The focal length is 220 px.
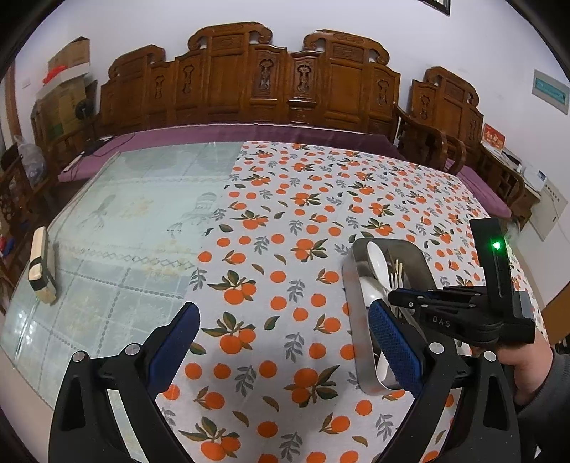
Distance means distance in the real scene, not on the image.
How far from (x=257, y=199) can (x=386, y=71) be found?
1.263 meters

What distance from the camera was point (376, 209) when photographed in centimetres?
43.8

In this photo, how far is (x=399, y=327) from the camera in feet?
0.279

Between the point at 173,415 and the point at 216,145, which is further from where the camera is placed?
the point at 216,145

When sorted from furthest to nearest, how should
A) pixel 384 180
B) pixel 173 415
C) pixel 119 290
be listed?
pixel 384 180 → pixel 119 290 → pixel 173 415

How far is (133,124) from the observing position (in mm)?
1096

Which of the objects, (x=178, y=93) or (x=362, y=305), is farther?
(x=178, y=93)

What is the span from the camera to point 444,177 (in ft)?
2.089

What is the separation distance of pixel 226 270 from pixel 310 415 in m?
0.227

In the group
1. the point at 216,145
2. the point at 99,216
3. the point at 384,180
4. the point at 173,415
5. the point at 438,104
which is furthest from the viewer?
the point at 438,104

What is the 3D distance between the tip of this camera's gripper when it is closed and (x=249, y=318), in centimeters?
15.3

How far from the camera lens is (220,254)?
12.97 inches

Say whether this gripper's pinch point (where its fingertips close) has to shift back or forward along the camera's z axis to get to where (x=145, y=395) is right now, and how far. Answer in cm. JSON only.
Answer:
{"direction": "back", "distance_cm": 8.7}

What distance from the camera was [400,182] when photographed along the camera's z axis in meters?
0.542

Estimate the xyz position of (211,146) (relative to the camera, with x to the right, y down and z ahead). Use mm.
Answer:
(-228, -297, 609)

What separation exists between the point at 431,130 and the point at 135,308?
3.759 ft

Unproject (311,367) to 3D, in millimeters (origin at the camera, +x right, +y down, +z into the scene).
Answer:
(31, 146, 225)

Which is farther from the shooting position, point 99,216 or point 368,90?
point 368,90

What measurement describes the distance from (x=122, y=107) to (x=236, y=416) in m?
1.794

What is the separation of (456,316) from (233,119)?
1.353 meters

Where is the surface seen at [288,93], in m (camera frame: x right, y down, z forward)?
(0.019, -0.860, 1.050)

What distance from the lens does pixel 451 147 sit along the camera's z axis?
0.826 m

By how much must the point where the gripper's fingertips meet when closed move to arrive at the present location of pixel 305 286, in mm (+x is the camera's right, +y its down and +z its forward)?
(30, 26, 172)

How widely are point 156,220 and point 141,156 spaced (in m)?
0.386

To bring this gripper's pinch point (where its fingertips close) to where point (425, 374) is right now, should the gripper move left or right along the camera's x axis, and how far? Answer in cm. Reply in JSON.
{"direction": "right", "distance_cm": 5.3}

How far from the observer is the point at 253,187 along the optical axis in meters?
0.461

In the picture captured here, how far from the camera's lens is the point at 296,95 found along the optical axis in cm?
105.6
